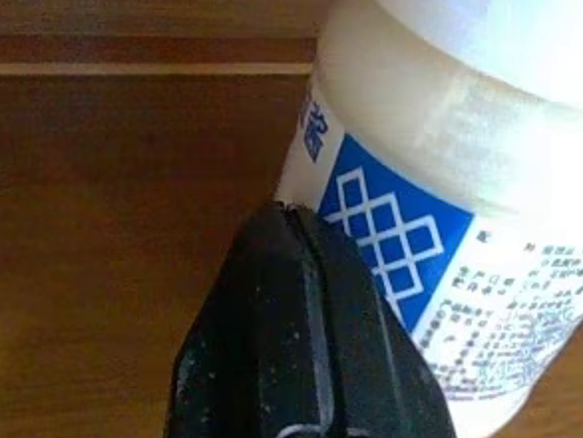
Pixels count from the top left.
(1) Camera distance of the spot at pixel (x=379, y=241)?
1) 0.4 inches
2) 4.1 inches
3) 0.9 inches
4) 1.9 inches
Solution: 2)
(2) The spot at pixel (x=38, y=42) — depth?
1) 9.0 inches
2) 3.9 inches
3) 5.9 inches
4) 13.8 inches
Solution: 1)
(3) Please identify which of the spot at pixel (x=295, y=166) and the spot at pixel (x=319, y=249) is nearest the camera.
1) the spot at pixel (x=295, y=166)
2) the spot at pixel (x=319, y=249)
Solution: 2)
(4) What's the distance from my viewpoint to the spot at pixel (x=476, y=204)?
1) 4.2 inches
2) 1.8 inches
3) 2.7 inches
Solution: 1)
(5) Distance, the spot at pixel (x=38, y=42) to the spot at pixel (x=295, y=166)?
1) 12.1 inches
2) 5.6 inches
Solution: 2)
(6) Checking: how far is the spot at pixel (x=44, y=28) from my camera right now?
1) 13.1 inches
2) 9.0 inches
3) 6.2 inches
Solution: 2)
